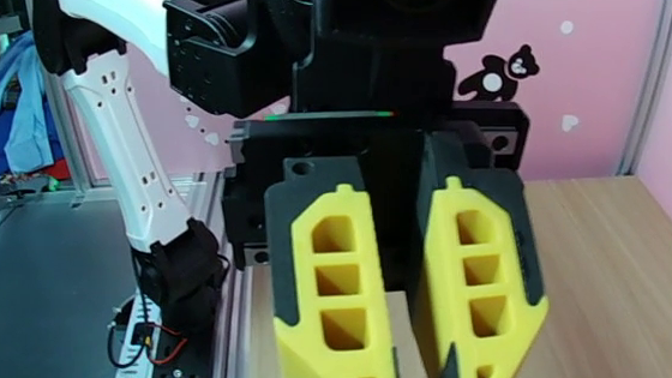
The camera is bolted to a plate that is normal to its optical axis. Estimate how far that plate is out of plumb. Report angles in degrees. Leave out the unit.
36

